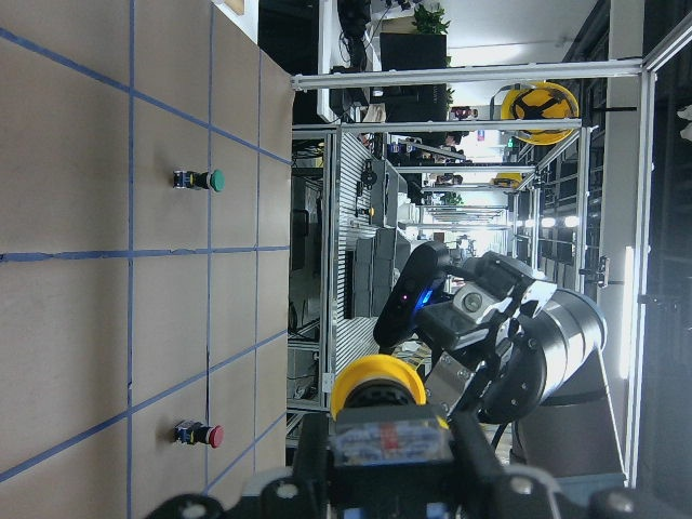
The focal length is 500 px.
Need to know the nearer one: point (63, 196) or point (227, 362).
=> point (63, 196)
From the camera, how far is point (355, 124)? Roughly is fine. Write numbers in words.
=> two hundred nineteen centimetres
Give the depth of point (198, 338) relative to the camera. Roughly is fine. Write numbers in words.
=> ninety-six centimetres
Distance of point (58, 51) from the lens? Roughly is fine. Write numbers in words.
=> sixty centimetres
What is the depth value of point (360, 260)? Roughly is fine. Write numbers in words.
=> two hundred thirty-one centimetres
depth of point (231, 229)
Roughly is fine. Write numbers in words.
=> one hundred eight centimetres
Between point (355, 124) and point (58, 51), what's the distance? Roughly is fine. Write numbers in words.
=> one hundred sixty-seven centimetres
